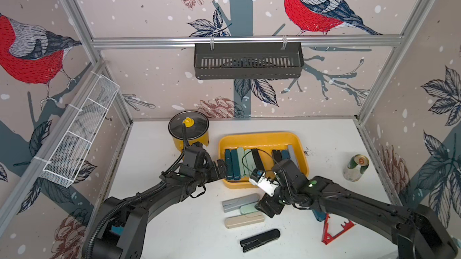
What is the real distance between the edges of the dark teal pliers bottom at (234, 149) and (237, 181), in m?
0.149
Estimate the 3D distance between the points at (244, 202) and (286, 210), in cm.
20.2
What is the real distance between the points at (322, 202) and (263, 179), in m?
0.212
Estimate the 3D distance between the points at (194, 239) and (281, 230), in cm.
31.1
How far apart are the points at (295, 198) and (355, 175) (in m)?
0.469
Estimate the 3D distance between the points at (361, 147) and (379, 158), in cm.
10.1
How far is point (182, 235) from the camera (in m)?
0.865
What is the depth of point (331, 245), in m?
0.834
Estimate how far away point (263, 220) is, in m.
0.890
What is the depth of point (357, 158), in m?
0.943
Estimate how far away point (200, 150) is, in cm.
74.9
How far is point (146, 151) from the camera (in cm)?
111.4
